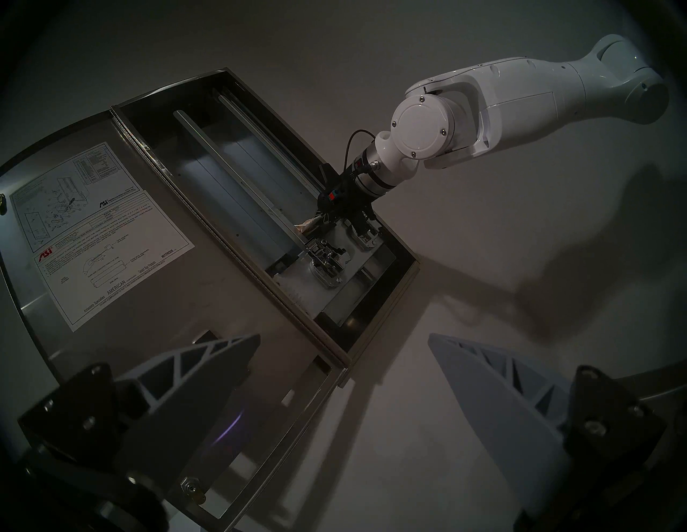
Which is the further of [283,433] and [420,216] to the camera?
[420,216]

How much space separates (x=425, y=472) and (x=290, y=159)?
706 millimetres

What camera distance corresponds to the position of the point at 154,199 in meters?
0.394

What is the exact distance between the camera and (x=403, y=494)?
0.421 m

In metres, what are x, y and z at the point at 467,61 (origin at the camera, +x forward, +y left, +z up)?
(0.529, -0.294, 0.483)

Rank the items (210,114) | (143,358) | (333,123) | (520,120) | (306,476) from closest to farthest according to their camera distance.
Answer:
(520,120) → (143,358) → (306,476) → (210,114) → (333,123)

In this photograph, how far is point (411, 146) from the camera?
30.9 centimetres

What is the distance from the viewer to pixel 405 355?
0.539 m

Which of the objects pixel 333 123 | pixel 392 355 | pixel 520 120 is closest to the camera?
pixel 520 120

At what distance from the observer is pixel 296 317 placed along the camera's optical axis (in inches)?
16.81

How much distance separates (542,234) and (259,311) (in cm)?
72.5

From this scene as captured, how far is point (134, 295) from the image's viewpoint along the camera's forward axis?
0.324 meters

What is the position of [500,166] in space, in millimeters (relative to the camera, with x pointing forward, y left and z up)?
(623, -402, 257)

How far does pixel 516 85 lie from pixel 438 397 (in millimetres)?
557

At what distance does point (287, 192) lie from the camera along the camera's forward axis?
0.623 metres

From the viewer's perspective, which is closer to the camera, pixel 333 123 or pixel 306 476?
pixel 306 476

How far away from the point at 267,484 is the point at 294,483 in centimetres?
7.1

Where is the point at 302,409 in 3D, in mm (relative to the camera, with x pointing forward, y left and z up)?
(419, 67, -237)

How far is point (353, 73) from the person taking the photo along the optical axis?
677mm

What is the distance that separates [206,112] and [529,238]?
913mm

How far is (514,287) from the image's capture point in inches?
30.12

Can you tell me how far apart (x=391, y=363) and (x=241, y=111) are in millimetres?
649

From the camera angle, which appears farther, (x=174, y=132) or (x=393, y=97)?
(x=393, y=97)
